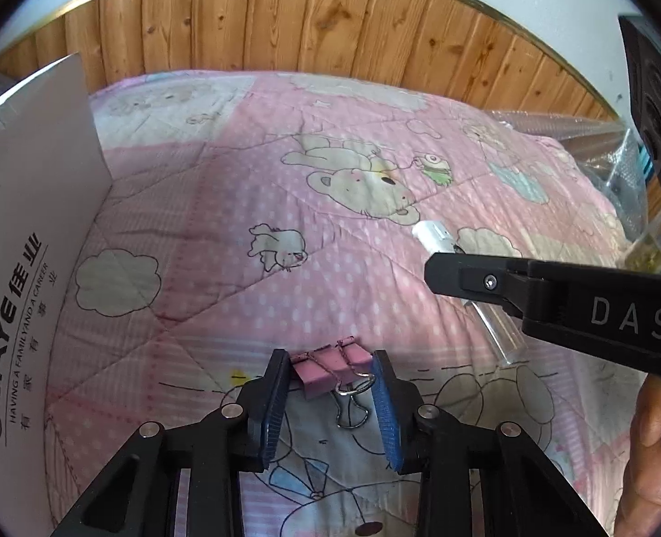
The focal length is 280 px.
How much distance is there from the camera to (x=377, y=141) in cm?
26.1

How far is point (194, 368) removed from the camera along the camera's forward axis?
0.113m

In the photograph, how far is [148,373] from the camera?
106 mm

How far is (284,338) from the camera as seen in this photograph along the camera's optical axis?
0.130 meters

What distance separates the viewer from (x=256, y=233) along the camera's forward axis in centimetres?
16.5

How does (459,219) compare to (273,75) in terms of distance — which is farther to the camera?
(273,75)

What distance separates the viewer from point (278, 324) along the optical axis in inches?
5.25

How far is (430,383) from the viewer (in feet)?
0.416

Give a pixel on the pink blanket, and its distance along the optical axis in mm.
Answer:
(221, 265), 147 mm

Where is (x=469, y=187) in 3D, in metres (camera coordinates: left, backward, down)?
(-0.135, -0.244, -0.081)

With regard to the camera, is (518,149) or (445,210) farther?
(518,149)

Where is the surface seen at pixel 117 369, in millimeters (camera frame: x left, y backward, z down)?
(104, -102, 47)

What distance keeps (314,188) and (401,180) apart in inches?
3.09

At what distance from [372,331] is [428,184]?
0.503ft

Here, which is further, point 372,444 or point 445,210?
point 445,210

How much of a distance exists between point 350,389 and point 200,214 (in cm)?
13.9

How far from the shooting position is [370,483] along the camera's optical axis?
0.095m

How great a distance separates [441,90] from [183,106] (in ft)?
1.438
